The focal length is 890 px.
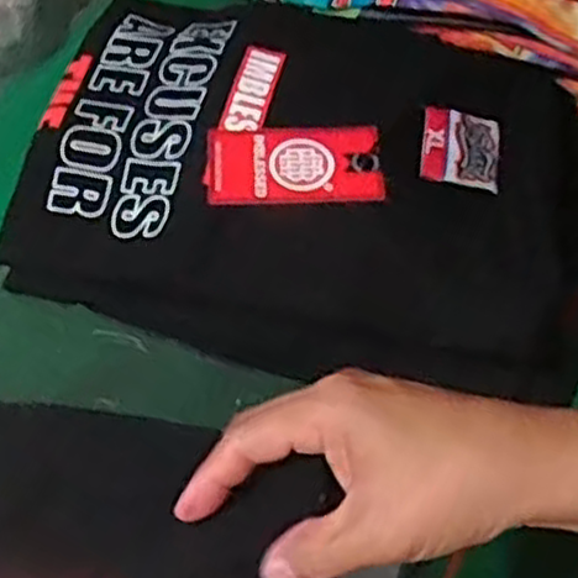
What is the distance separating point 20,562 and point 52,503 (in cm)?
2.8

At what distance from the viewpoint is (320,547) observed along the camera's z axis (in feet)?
1.086

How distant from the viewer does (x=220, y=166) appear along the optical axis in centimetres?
46.7

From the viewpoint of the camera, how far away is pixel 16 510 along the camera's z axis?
392 millimetres

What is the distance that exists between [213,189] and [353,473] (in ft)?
0.624

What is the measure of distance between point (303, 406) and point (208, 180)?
0.170 meters

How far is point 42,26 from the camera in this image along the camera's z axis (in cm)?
60.5

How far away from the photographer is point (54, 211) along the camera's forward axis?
467 mm

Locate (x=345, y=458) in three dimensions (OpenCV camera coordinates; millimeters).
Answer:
(19, 61, 328)

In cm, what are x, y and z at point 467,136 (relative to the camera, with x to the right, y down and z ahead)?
(9.3, -8.1, 48.1)

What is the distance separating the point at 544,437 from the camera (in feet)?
1.086

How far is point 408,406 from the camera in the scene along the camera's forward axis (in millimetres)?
329

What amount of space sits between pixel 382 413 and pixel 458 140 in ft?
0.665

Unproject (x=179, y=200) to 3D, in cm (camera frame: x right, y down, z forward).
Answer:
(-5.8, -4.7, 46.2)

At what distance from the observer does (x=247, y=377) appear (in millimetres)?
461

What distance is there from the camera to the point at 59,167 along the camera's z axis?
0.476 m
